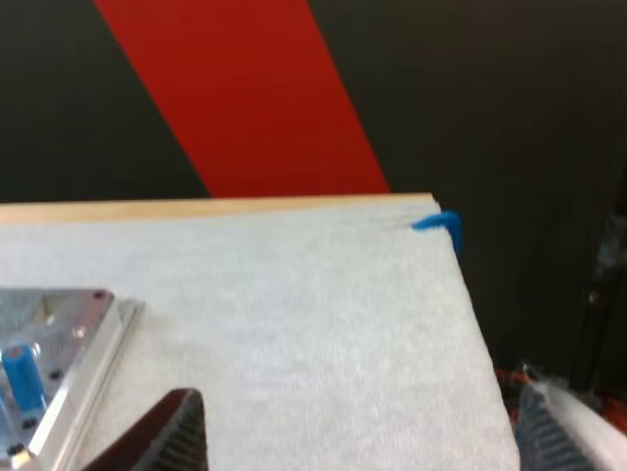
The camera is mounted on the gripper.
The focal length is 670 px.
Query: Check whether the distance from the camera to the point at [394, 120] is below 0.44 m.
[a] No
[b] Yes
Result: [a] No
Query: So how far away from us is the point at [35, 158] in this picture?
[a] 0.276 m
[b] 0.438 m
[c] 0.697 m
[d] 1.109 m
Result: [d] 1.109 m
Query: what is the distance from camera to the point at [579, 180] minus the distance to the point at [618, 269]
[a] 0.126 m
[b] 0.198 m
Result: [b] 0.198 m
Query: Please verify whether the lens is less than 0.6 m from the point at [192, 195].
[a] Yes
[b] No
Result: [b] No
